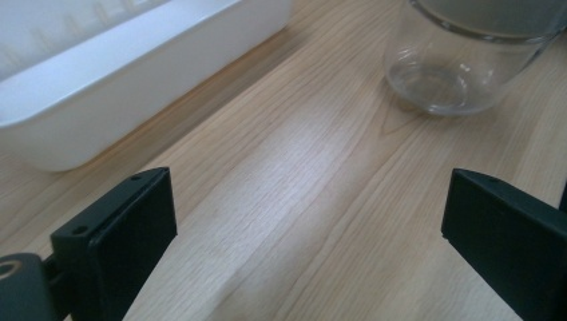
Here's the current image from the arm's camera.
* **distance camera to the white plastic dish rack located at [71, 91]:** 0.132 metres
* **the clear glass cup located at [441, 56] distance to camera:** 0.164 metres
